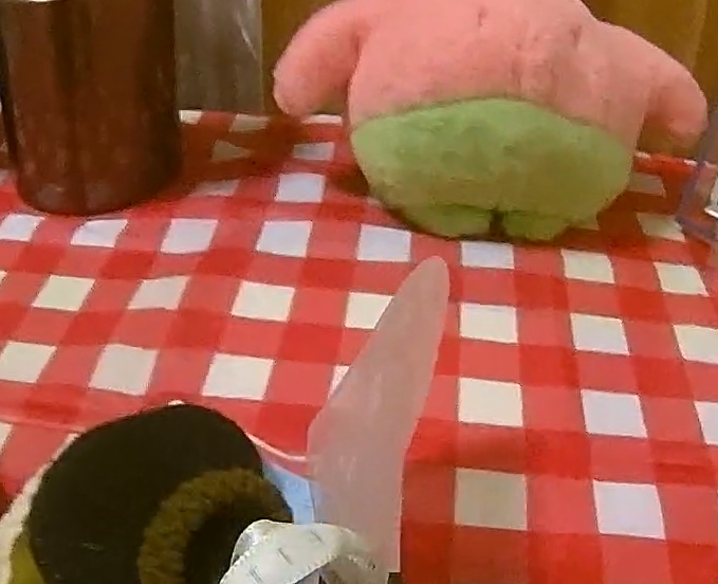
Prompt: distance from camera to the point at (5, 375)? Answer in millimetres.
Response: 339 mm.

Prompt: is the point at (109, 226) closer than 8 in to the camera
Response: No.

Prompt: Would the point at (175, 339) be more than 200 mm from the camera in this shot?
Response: Yes.

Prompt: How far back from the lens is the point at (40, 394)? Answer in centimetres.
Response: 32.8 cm.

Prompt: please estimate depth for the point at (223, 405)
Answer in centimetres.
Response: 32.3 cm.

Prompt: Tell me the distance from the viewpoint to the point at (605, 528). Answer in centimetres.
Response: 27.5 cm.

